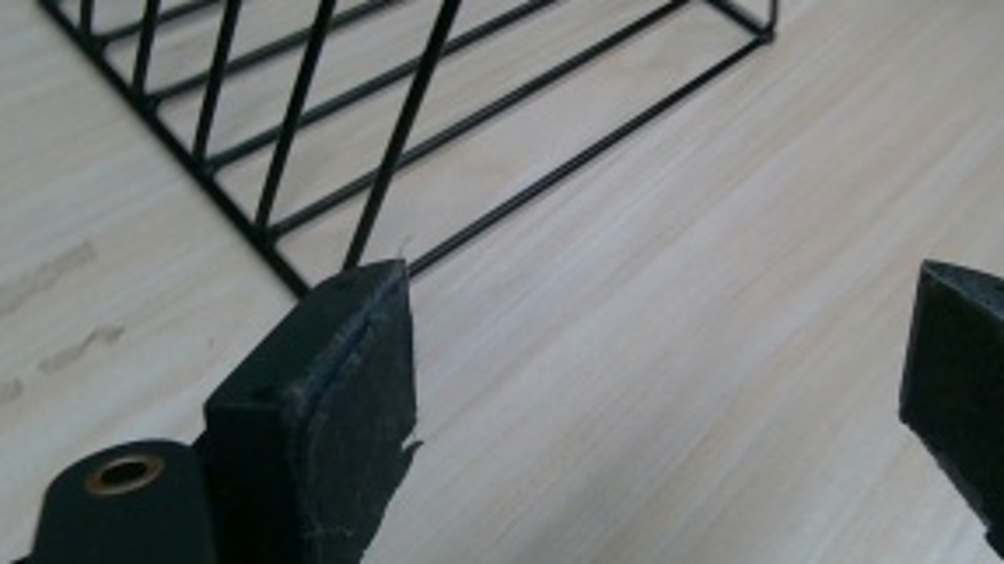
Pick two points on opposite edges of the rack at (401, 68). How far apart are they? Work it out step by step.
True size ~ 20.2 cm
Edges: (99, 68), (729, 68)
Size in pixels = 729 - 99 = 630 px
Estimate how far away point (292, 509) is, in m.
0.067
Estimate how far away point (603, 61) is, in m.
0.267
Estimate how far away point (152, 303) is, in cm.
18.9
